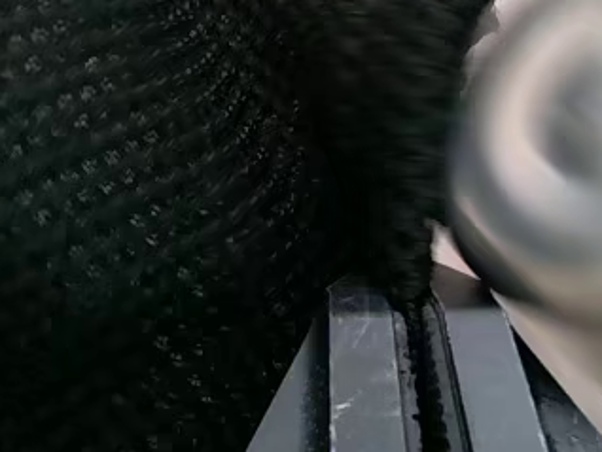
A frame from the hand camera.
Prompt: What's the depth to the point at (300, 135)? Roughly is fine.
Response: Roughly 98 millimeters.

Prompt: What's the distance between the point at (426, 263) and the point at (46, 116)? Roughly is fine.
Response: Roughly 44 millimeters.

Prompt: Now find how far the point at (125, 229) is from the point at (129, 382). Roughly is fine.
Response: Roughly 18 millimeters.

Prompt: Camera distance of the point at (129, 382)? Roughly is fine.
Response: Roughly 86 millimeters.

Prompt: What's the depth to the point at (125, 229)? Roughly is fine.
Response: Roughly 85 millimeters.

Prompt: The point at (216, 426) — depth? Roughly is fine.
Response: Roughly 90 millimeters.

